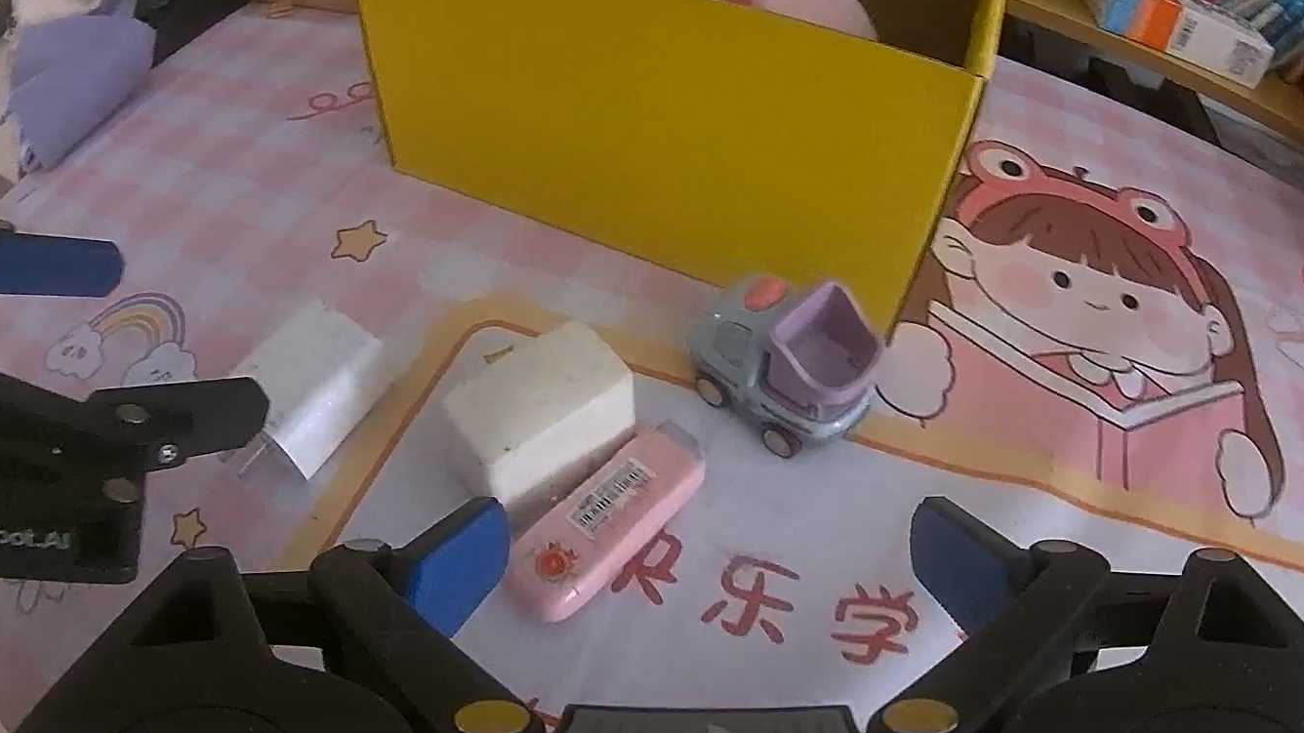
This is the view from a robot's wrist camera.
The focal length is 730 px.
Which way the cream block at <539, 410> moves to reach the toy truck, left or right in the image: right.
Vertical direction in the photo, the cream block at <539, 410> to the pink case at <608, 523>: down.
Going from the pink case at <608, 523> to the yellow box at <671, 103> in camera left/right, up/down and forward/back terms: 0.02 m right, 0.13 m up and 0.03 m forward.
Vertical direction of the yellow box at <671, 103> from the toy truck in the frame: up
